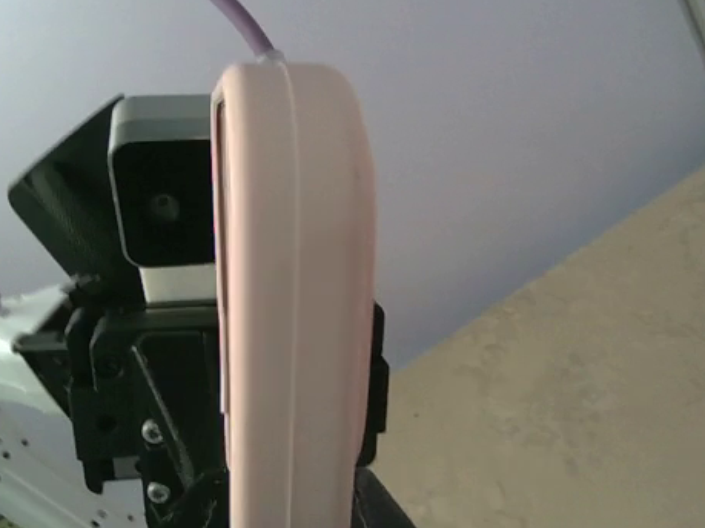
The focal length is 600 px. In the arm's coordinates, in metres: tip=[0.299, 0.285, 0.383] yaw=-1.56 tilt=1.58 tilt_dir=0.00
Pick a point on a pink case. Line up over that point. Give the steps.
Pink case: pixel (292, 163)
Spot straight below the gripper: below the image
Gap right in the image ≈ 0.034 m
Gap up in the image ≈ -0.017 m (as if seen from straight overhead; perspective puts the point's pixel above the landing spot)
Image right, in the arm's axes = (cos(yaw), sin(yaw)) = (cos(-1.56), sin(-1.56)) = (0.011, -1.000)
Image up, in the arm's axes = (-sin(yaw), cos(yaw)) = (1.000, 0.011)
Move = gap right * image right + gap up * image up = 0.034 * (0.011, -1.000) + (-0.017) * (1.000, 0.011) = (-0.017, -0.034) m
Goal = tip + move = (0.299, 0.285) + (-0.017, -0.034) = (0.282, 0.251) m
Length of the move = sqrt((-0.017)^2 + (-0.034)^2) = 0.038 m
Lined up already (within 0.02 m)? 0.038 >= 0.02, so no
